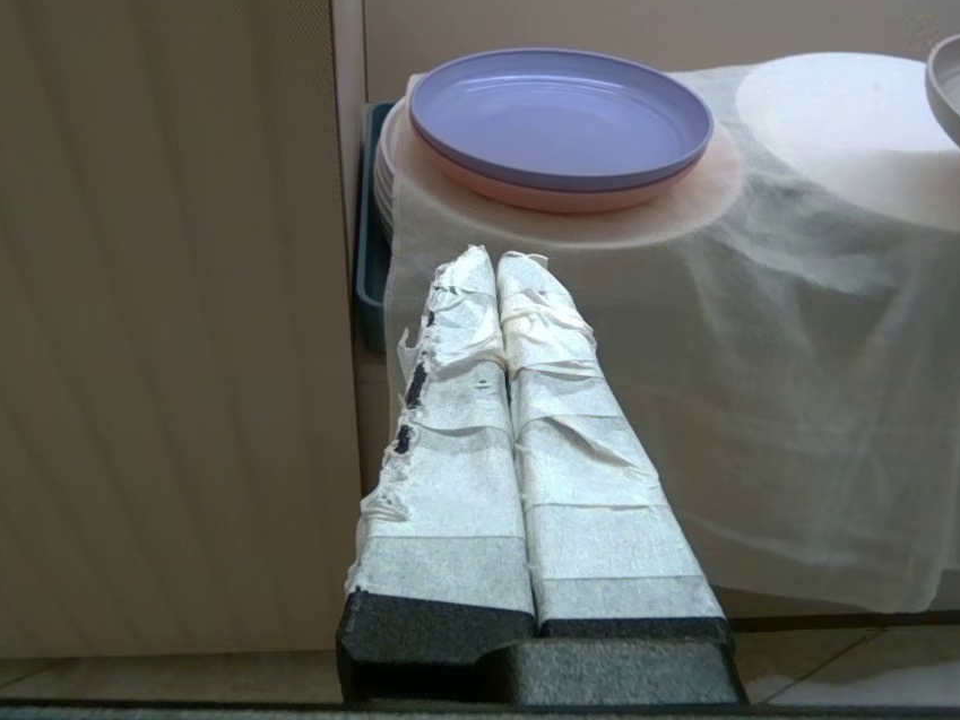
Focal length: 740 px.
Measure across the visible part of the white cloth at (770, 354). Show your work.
True size ≈ 31.9 cm
Endpoints: (770, 129), (770, 592)
Apparent size = 592 − 129 = 463 px
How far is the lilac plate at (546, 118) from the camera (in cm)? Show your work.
True size ≈ 19.3 cm
Endpoints: (409, 106), (711, 134)
Apparent size = √((711 − 409)² + (134 − 106)²) = 303 px
Depth = focal length × true size ÷ apparent size = 740 × 19.3 ÷ 303 = 47.1 cm
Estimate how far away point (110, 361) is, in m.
0.396
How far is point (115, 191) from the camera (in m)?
0.325
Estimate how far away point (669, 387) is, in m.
0.431
